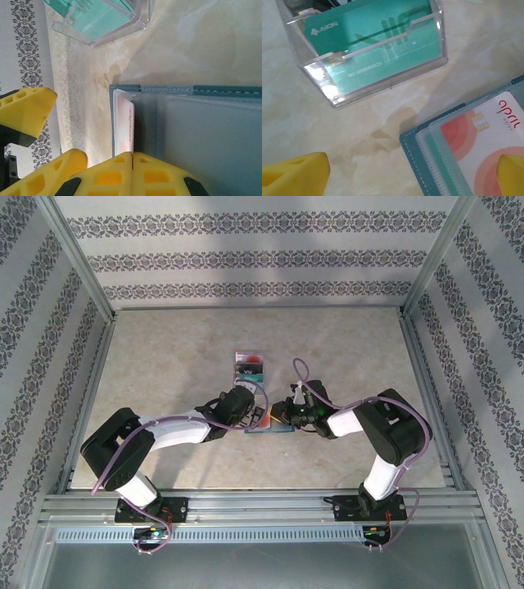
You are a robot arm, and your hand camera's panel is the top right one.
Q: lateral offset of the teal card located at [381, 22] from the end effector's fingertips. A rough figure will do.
2 cm to the left
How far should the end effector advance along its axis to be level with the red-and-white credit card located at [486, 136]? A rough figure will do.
~4 cm
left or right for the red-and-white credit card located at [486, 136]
right
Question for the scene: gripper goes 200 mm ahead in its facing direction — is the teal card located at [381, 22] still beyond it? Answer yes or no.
no
